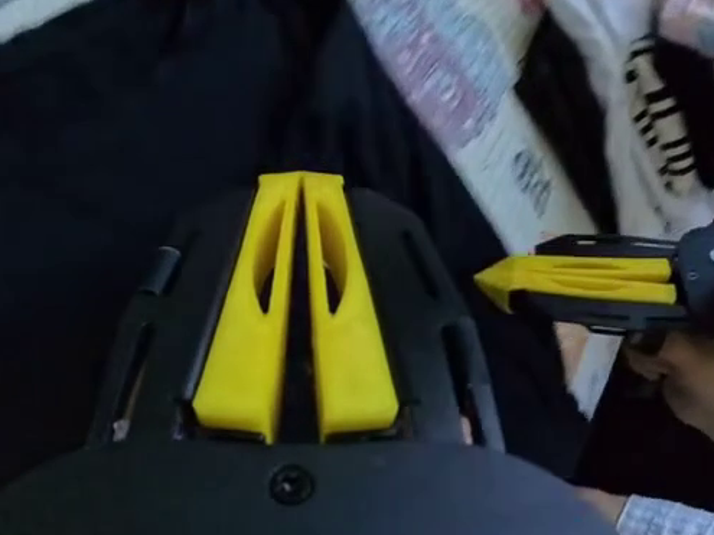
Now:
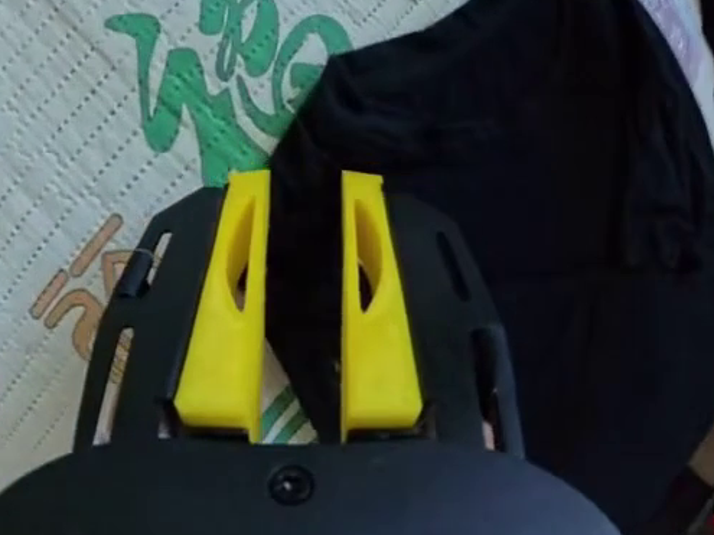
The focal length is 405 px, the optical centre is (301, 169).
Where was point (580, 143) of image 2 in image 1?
[152, 199]
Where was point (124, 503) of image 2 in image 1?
on the gripper
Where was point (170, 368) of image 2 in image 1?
on the gripper
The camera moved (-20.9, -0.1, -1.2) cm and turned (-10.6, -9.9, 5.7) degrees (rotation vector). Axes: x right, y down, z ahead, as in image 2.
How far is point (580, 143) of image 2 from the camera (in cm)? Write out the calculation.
Same point in image 1: (152, 199)
Lens distortion: too large to triangulate
Depth by eye: about 21.3 cm
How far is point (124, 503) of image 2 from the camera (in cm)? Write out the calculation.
Same point in image 1: it moves with the camera, so can't triangulate
Depth by eye: about 4.2 cm
